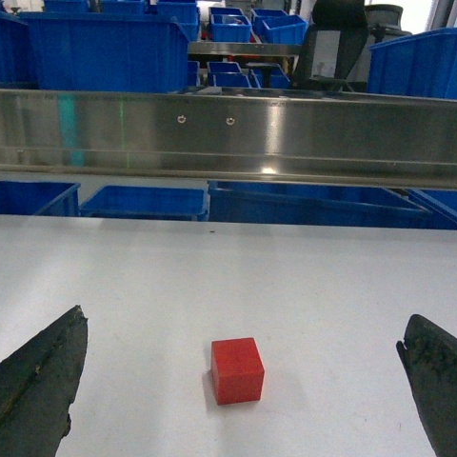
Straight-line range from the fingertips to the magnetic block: 0.20 m.
